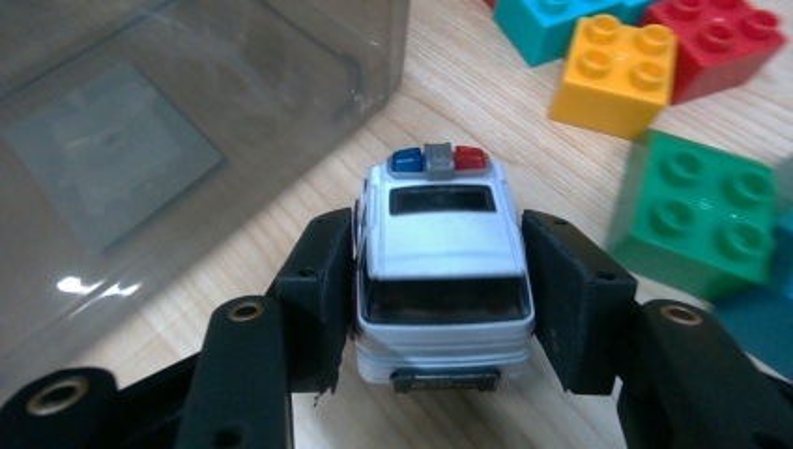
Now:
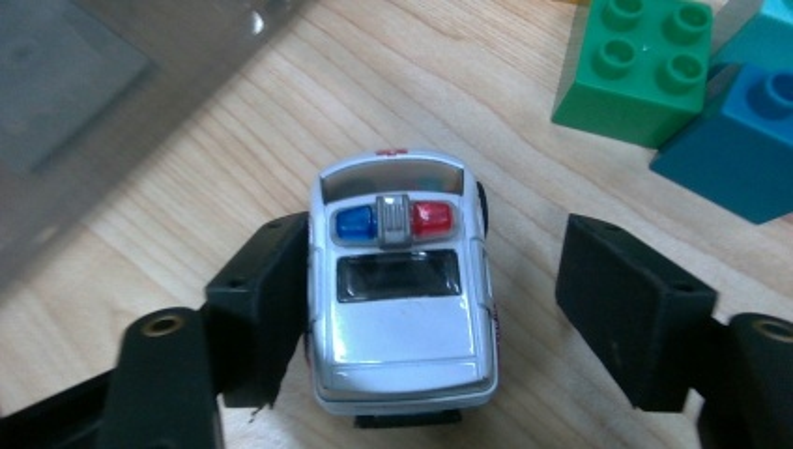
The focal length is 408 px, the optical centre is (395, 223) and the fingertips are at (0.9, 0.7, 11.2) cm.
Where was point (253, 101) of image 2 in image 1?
[311, 205]
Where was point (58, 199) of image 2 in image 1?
[120, 283]
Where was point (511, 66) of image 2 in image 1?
[563, 196]
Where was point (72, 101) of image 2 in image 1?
[147, 189]
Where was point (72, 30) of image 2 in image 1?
[158, 122]
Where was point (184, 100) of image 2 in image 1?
[248, 198]
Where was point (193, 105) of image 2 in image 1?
[256, 204]
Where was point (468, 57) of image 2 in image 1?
[521, 182]
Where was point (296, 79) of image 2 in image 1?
[354, 187]
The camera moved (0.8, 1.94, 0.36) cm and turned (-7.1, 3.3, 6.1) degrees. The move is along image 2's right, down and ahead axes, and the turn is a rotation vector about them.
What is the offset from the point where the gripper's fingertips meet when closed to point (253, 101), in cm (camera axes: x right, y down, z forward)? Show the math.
Same point in image 1: (311, 205)
Lens distortion: small
With the camera's turn undone = (311, 205) rotated by (7.1, -3.3, -6.1) degrees = (281, 164)
Shift in y = 164 − 101 = 63 px
Pixels from centre = 164 − 223 = -59 px
Depth = (focal length × move down − pixels from centre × move ahead) / shift = (408 × 1.94 − (-59) × 0.36) / 63 = (791.52 − (-21.24)) / 63 = 812.76 / 63 = 12.9 cm
Right of the camera = (x − centre x) × depth / focal length = (253 − 395) × 12.9 / 408 = -4.5 cm
Down from the camera = (y − centre y) × depth / focal length = (101 − 223) × 12.9 / 408 = -3.9 cm
Offset = (right, down, depth) − fingertips = (-4.5, -3.9, 12.9) − (0.9, 0.7, 11.2) = (-5.4, -4.6, 1.7) cm
Is that point where the fingertips would close? no
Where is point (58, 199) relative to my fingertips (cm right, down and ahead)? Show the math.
Same point in image 1: (120, 283)
Lens distortion: small
With the camera's turn undone = (120, 283) rotated by (7.1, -3.3, -6.1) degrees = (95, 264)
Shift in y = 264 − 199 = 65 px
Pixels from centre = 264 − 223 = 41 px
Depth = (focal length × move down − pixels from centre × move ahead) / shift = (408 × 1.94 − 41 × 0.36) / 65 = (791.52 − 14.76) / 65 = 776.76 / 65 = 12.0 cm
Right of the camera = (x − centre x) × depth / focal length = (58 − 395) × 12.0 / 408 = -9.9 cm
Down from the camera = (y − centre y) × depth / focal length = (199 − 223) × 12.0 / 408 = -0.7 cm
Offset = (right, down, depth) − fingertips = (-9.9, -0.7, 12.0) − (0.9, 0.7, 11.2) = (-10.8, -1.4, 0.8) cm
Is that point where the fingertips would close? no
